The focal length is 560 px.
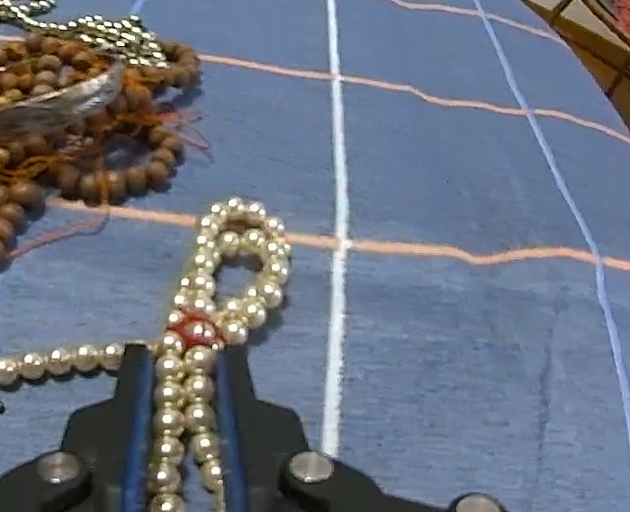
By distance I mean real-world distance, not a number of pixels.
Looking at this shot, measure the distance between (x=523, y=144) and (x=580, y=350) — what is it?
0.099m

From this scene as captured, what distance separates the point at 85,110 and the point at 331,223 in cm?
8.0

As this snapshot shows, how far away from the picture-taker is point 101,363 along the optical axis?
120mm

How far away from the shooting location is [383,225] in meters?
0.174

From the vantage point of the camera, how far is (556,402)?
141 mm

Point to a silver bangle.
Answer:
[49, 121]

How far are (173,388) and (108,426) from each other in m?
0.030

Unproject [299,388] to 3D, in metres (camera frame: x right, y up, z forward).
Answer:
(-0.003, -0.032, 0.131)

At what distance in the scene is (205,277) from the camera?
140 mm

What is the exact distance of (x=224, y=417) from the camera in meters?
0.099

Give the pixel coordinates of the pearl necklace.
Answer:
(220, 309)

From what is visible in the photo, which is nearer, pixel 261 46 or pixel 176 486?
pixel 176 486

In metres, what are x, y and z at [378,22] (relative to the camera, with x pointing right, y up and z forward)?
(0.037, 0.116, 0.262)

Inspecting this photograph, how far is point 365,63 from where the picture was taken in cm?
23.5

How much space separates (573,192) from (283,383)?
0.475 ft

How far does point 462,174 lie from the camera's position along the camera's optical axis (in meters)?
0.198

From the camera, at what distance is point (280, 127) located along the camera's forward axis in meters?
0.194

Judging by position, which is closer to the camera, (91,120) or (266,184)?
(91,120)

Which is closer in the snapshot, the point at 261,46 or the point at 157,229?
the point at 157,229
